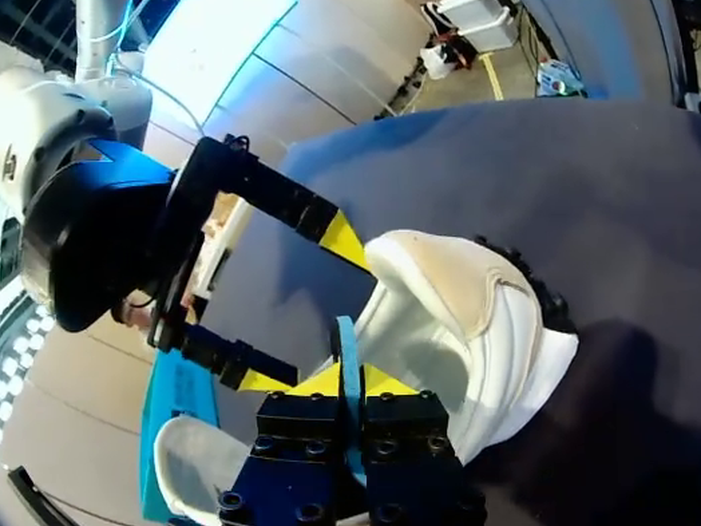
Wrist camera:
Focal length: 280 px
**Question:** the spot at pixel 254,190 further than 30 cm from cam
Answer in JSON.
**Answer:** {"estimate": false}

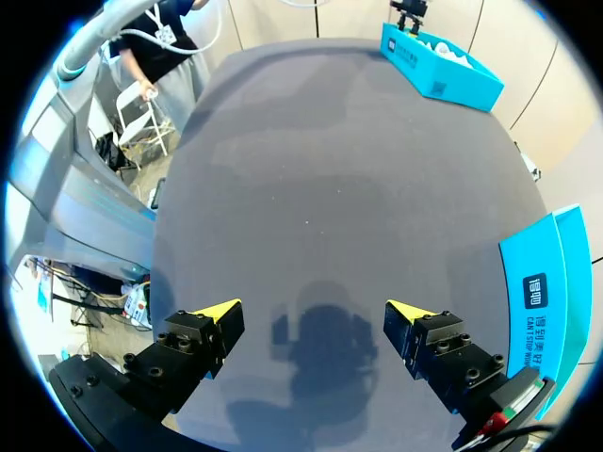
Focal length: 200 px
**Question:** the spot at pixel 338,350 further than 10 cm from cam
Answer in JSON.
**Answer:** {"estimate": true}

